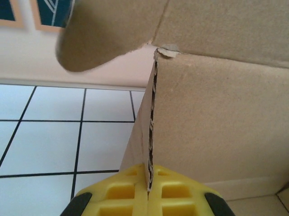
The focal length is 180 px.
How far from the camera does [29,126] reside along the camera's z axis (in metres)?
0.296

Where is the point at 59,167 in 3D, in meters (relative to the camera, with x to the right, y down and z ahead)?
(-0.121, 0.084, 0.255)

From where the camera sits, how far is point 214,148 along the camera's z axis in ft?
0.520

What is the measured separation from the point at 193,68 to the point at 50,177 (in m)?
0.245

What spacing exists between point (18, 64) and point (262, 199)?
519mm

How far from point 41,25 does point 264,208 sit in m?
0.490

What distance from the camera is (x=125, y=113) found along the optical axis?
0.360 metres

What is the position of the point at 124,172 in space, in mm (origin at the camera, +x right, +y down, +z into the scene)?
(-9, 29, 81)

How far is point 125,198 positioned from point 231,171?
6.85 inches

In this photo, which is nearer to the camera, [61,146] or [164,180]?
[164,180]

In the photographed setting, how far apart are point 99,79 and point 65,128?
0.517 feet

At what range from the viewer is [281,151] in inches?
7.33

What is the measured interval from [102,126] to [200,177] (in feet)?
0.633

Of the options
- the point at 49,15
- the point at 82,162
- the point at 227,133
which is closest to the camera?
the point at 227,133

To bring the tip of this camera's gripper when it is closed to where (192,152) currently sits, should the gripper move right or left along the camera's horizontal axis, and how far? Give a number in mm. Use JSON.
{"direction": "right", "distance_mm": 41}

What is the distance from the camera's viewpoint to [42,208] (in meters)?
0.214

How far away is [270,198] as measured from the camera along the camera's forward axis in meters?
0.280

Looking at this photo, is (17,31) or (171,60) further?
(17,31)

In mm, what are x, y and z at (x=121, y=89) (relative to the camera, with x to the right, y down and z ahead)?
(-52, -47, 416)

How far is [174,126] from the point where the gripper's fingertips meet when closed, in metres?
0.042

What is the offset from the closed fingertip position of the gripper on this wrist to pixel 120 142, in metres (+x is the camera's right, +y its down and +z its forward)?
(-0.041, 0.023, 0.213)

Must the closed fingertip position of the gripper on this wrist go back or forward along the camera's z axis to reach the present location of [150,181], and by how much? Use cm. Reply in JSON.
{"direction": "back", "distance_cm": 2.3}

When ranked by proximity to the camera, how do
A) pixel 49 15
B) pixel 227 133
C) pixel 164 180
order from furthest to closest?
pixel 49 15 > pixel 227 133 > pixel 164 180

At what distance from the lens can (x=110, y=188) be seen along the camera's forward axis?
0.228ft

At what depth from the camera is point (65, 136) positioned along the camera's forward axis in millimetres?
295

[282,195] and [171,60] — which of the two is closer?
[171,60]

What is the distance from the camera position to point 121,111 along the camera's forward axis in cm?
36.2
